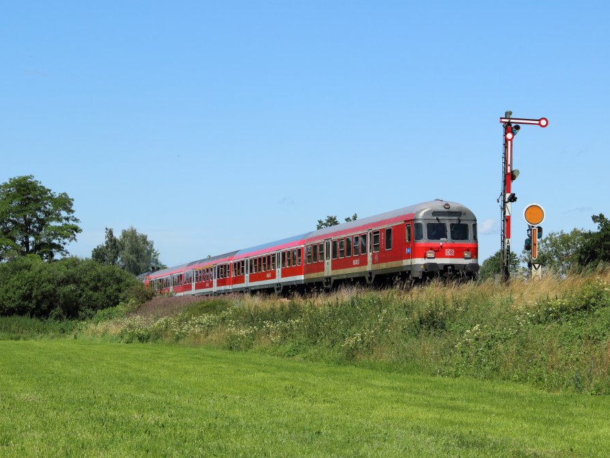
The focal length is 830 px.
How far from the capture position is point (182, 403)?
11320mm

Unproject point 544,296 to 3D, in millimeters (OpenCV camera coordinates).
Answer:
(5386, 1507, 18713)

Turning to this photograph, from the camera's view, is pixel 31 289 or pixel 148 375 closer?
pixel 148 375

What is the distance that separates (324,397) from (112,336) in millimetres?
20969

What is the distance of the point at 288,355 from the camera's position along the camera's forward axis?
2125cm

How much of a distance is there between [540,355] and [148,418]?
818cm

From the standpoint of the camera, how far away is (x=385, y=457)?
7.89m

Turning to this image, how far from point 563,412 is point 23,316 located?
111ft

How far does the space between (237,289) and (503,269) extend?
28.3m

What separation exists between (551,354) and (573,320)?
216cm

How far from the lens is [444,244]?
97.6ft

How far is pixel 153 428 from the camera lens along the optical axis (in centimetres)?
919

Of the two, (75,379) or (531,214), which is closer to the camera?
(75,379)

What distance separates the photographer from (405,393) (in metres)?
13.1

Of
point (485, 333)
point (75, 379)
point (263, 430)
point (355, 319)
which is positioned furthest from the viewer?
point (355, 319)

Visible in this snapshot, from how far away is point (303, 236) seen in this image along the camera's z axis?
132 ft

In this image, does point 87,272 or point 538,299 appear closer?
point 538,299

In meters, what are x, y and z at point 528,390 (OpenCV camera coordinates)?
(3.74, 2.69, 13.91)

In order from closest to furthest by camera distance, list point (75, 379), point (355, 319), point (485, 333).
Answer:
point (75, 379) → point (485, 333) → point (355, 319)

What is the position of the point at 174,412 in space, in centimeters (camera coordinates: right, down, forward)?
(-163, 229, 1037)

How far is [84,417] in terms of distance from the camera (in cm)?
977

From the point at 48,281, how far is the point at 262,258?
11.6m

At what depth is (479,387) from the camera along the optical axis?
14.1 metres
